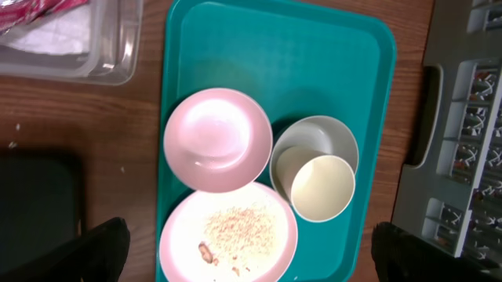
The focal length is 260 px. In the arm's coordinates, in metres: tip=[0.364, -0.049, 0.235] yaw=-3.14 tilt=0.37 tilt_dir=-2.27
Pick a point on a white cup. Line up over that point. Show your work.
White cup: at (321, 188)
Spot straight below the gripper: (205, 137)
Error right in the image ≈ 0.132 m
Error up in the image ≈ -0.056 m
Image right, in the arm's axes = (cos(yaw), sin(yaw)) = (cos(-3.14), sin(-3.14)) = (-1.000, -0.002)
Image up, in the arm's axes = (-sin(yaw), cos(yaw)) = (0.002, -1.000)
Move = error right × image right + error up × image up = 0.132 × (-1.000, -0.002) + (-0.056) × (0.002, -1.000) = (-0.132, 0.056) m
Target = tip + move = (0.364, -0.049) + (-0.132, 0.056) = (0.232, 0.007) m
Distance to move = √((-0.132)² + 0.056²) = 0.143 m
Lined up before the move (within 0.02 m)? 0.143 ≥ 0.02, so no
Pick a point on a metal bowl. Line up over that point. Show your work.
Metal bowl: at (314, 135)
Spot straight below the gripper: (205, 137)
Error right in the image ≈ 0.144 m
Error up in the image ≈ 0.001 m
Image right, in the arm's axes = (cos(yaw), sin(yaw)) = (cos(-3.14), sin(-3.14)) = (-1.000, -0.002)
Image up, in the arm's axes = (-sin(yaw), cos(yaw)) = (0.002, -1.000)
Move = error right × image right + error up × image up = 0.144 × (-1.000, -0.002) + 0.001 × (0.002, -1.000) = (-0.144, -0.001) m
Target = tip + move = (0.364, -0.049) + (-0.144, -0.001) = (0.220, -0.050) m
Distance to move = √((-0.144)² + (-0.001)²) = 0.144 m
Lined up before the move (within 0.02 m)? 0.144 ≥ 0.02, so no
